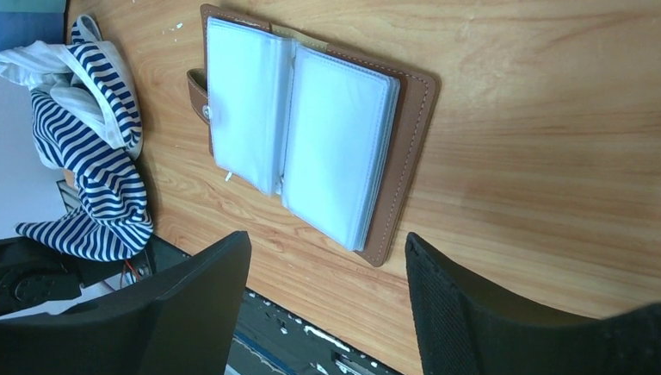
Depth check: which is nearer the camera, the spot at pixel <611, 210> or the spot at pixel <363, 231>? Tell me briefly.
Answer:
The spot at pixel <611, 210> is the nearer one.
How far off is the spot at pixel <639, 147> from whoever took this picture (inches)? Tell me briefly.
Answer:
It's roughly 4.4 in from the lens.
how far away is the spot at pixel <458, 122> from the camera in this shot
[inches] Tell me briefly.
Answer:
It's 5.9 in away.
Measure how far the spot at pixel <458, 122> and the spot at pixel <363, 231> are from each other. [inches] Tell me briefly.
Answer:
~3.0 in
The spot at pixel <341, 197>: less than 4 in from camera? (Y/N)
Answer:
N
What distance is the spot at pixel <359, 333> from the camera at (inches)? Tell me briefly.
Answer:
About 9.3 in.
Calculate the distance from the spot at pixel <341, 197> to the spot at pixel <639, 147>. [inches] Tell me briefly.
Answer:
They're about 4.9 in apart.
